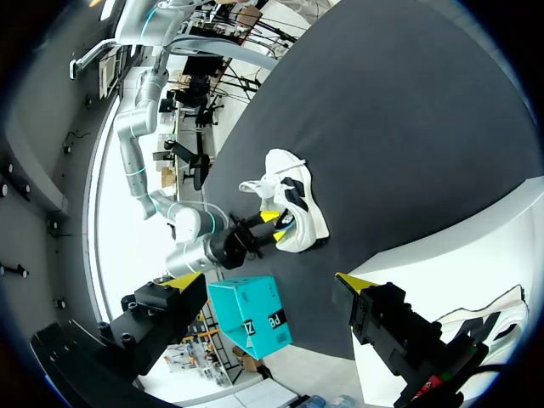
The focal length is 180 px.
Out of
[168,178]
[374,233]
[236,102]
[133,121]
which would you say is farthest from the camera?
[168,178]

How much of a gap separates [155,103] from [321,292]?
2.934 feet

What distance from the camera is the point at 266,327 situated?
51.2 centimetres

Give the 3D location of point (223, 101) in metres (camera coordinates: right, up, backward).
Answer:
(-0.907, 2.042, -2.915)

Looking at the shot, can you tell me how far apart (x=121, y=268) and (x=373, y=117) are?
3.647 m

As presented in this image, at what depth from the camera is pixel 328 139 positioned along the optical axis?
15.24 inches

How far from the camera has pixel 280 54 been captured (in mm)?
990

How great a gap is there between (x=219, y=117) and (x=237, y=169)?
113.33 inches

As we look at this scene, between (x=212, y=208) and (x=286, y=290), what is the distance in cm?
72.9

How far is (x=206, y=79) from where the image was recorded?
2.963 meters

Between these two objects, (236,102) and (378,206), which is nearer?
(378,206)

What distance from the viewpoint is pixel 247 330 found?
0.479 metres

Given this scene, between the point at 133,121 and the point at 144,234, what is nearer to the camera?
the point at 133,121

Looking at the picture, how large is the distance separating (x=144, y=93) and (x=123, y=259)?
3073 millimetres

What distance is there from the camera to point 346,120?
1.118ft

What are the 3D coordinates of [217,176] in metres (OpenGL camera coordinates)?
(-0.308, 0.184, -0.993)

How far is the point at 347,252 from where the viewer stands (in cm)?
36.9

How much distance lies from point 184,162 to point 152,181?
2.600 feet

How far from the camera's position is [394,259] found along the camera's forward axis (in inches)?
7.72

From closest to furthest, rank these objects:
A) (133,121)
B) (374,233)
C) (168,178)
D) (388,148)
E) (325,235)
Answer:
(388,148) < (374,233) < (325,235) < (133,121) < (168,178)

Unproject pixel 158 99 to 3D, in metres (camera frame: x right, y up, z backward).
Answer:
(-0.491, 0.476, -0.566)

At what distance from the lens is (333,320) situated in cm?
39.5

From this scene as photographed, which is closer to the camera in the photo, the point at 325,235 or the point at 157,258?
the point at 325,235
